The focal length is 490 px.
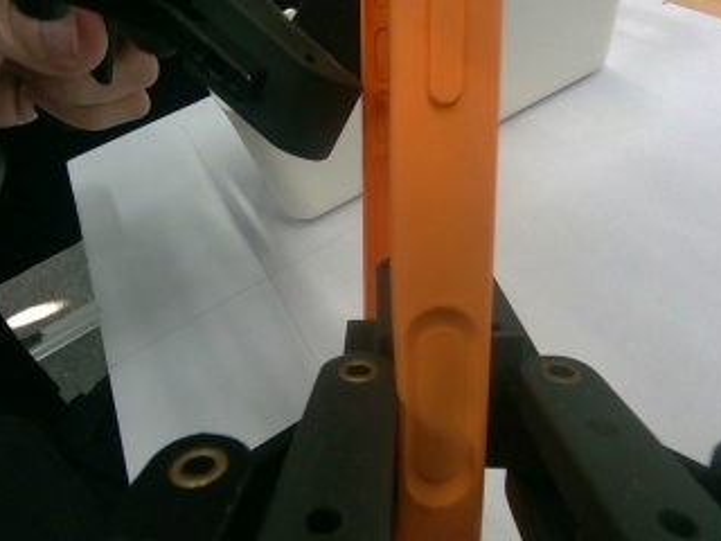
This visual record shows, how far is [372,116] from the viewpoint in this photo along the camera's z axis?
140 mm

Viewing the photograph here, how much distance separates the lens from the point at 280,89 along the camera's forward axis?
136 mm

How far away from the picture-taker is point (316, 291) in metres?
0.290

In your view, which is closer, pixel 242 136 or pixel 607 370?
pixel 607 370

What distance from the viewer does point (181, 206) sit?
0.373 m

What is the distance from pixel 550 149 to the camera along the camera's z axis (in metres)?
0.314

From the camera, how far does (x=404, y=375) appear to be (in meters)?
0.069

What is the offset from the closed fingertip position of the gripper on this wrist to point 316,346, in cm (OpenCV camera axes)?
(-3.7, 3.2, 15.4)

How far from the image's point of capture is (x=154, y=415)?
10.40 inches

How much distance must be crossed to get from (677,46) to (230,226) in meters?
0.352

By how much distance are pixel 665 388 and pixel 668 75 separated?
0.793 ft

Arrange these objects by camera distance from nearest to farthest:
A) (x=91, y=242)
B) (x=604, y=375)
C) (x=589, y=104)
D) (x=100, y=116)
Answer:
(x=100, y=116) → (x=604, y=375) → (x=589, y=104) → (x=91, y=242)

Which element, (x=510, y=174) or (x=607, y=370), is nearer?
(x=607, y=370)

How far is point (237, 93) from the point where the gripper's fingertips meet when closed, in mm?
81

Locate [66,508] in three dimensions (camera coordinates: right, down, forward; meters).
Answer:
(-0.153, 0.124, 0.260)

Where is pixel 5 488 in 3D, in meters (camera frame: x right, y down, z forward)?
(-0.182, 0.112, 0.257)

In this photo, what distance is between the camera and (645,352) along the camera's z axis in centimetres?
21.8

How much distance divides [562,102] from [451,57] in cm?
32.6

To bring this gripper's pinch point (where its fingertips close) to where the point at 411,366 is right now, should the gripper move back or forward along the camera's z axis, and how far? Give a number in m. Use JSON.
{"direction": "back", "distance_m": 0.044}

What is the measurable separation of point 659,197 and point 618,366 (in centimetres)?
11.4

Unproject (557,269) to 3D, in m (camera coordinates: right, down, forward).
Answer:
(0.106, -0.001, 0.258)

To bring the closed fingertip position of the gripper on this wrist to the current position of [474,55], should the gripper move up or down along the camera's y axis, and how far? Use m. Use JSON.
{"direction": "up", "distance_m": 0.034}

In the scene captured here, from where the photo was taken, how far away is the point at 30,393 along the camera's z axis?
18.41 inches

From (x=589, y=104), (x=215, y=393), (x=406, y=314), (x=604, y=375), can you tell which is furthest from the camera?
(x=589, y=104)

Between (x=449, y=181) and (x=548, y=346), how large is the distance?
194 mm

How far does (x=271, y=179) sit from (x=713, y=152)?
26.6 cm

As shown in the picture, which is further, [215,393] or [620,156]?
[620,156]
